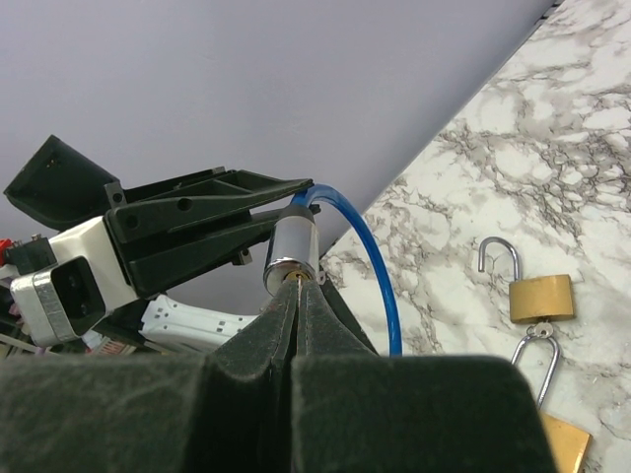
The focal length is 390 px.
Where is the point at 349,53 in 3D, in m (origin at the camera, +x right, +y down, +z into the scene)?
(0.056, -0.327, 0.682)

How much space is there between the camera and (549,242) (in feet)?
1.582

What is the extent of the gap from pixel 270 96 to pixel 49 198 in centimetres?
46.3

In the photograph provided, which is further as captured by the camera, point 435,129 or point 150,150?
point 435,129

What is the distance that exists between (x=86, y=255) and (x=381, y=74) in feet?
2.081

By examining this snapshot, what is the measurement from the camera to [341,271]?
0.734m

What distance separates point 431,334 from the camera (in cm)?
52.9

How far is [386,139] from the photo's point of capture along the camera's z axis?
780mm

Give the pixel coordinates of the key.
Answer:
(298,281)

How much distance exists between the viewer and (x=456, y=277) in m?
0.550

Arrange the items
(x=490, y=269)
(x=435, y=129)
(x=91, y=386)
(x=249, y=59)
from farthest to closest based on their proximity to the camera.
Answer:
1. (x=435, y=129)
2. (x=249, y=59)
3. (x=490, y=269)
4. (x=91, y=386)

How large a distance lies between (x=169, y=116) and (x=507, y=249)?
55.4 cm

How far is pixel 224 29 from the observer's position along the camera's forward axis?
60.0 cm

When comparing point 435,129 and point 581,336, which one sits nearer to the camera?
point 581,336

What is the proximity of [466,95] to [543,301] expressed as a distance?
0.521m

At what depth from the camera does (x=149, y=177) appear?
26.02 inches

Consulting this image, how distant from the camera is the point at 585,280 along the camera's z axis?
0.431m

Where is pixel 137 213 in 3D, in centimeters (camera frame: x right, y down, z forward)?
(-10.9, -1.5, 23.3)
